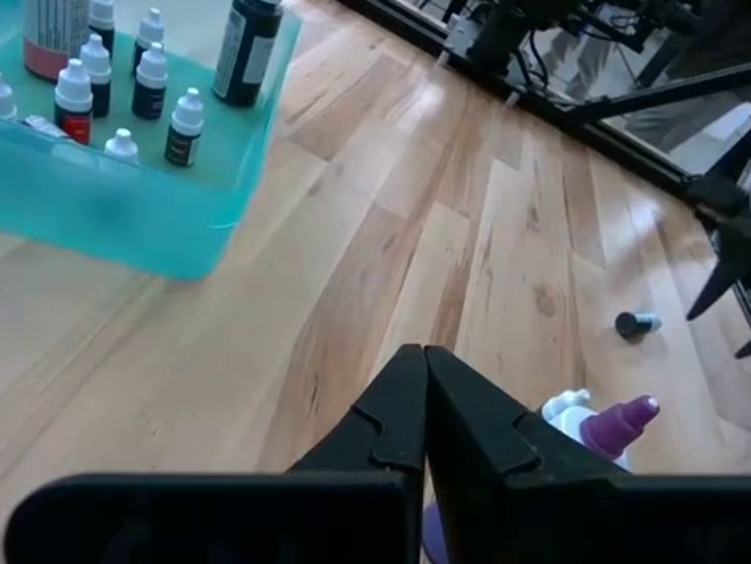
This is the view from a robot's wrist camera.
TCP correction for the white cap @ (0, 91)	19.3 centimetres to the left, 5.9 centimetres up.
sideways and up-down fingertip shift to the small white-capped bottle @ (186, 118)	12.7 centimetres to the left, 4.5 centimetres up.
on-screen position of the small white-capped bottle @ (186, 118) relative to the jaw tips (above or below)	Above.
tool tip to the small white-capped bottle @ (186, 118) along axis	22.1 centimetres.
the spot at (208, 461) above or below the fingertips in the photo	Below.
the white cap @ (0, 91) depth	24.2 centimetres.
